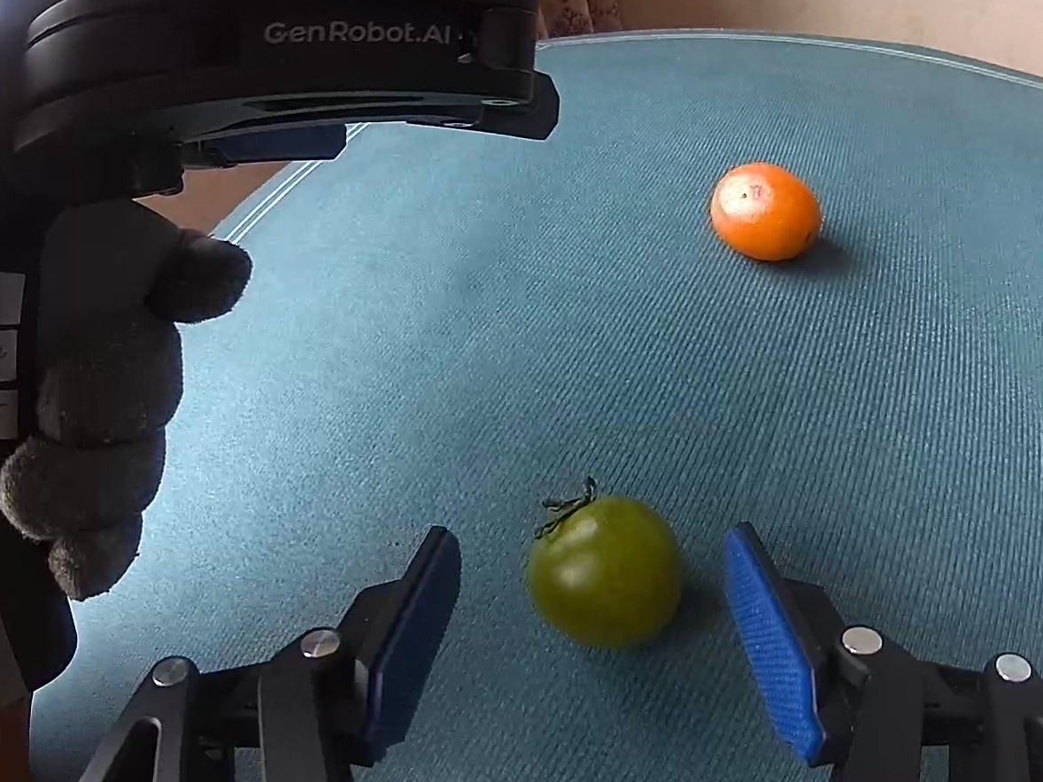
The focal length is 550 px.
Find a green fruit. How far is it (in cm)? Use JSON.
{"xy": [603, 568], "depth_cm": 10.7}
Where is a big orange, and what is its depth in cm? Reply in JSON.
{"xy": [765, 212], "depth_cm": 17.6}
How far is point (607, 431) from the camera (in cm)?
16.3
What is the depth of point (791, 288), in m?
0.18
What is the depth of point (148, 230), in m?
0.08
